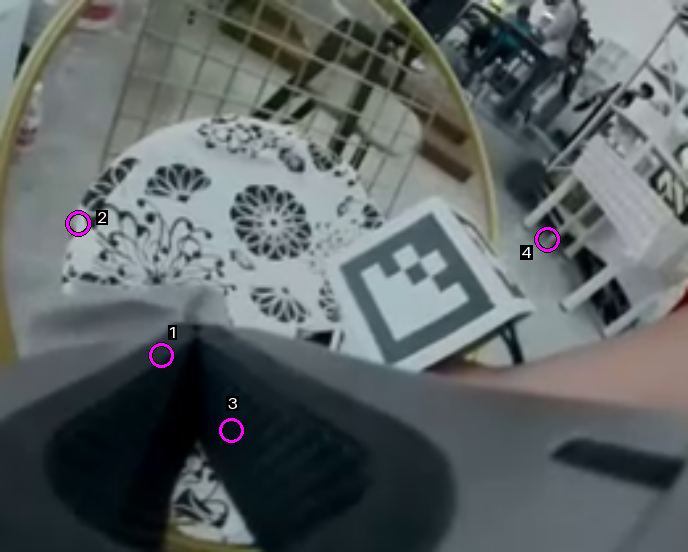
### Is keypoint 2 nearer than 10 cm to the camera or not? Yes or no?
No.

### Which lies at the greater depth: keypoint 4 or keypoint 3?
Keypoint 4.

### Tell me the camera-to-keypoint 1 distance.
9.3 cm.

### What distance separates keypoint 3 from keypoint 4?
342.0 cm.

